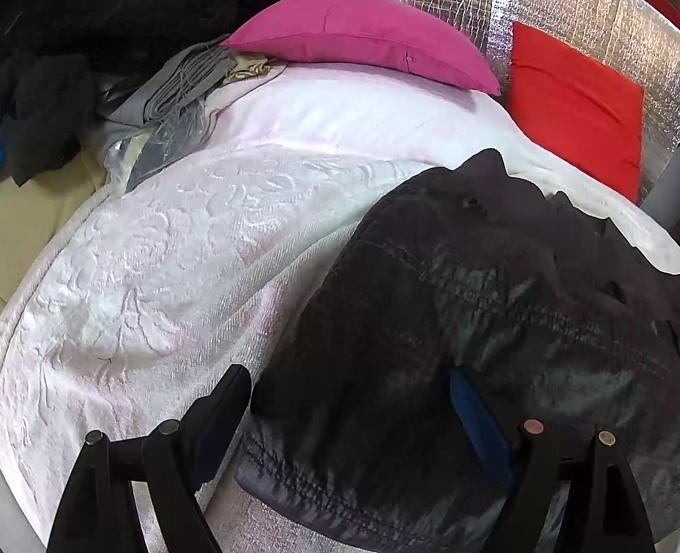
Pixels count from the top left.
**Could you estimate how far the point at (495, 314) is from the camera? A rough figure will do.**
The distance between the lens and the point at (495, 314) is 117 millimetres.

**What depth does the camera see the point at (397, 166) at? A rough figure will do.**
Looking through the camera, the point at (397, 166) is about 310 millimetres away.

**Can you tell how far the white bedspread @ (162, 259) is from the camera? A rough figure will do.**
The image puts the white bedspread @ (162, 259) at a depth of 231 millimetres.

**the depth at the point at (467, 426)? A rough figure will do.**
The depth of the point at (467, 426) is 83 millimetres.

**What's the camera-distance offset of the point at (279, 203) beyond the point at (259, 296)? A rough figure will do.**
From the camera, the point at (279, 203) is more distant than the point at (259, 296) by 82 millimetres.

